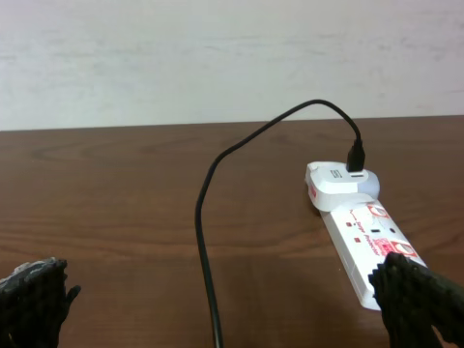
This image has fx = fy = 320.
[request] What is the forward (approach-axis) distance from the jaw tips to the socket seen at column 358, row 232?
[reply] approximately 0.180 m
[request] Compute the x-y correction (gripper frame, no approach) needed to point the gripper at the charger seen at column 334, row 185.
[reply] right: 0.125 m / down: 0.077 m
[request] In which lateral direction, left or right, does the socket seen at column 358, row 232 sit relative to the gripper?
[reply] right
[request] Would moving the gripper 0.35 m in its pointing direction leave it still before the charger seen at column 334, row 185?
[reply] nope
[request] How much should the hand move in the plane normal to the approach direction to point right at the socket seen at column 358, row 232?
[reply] right: 0.138 m / down: 0.107 m
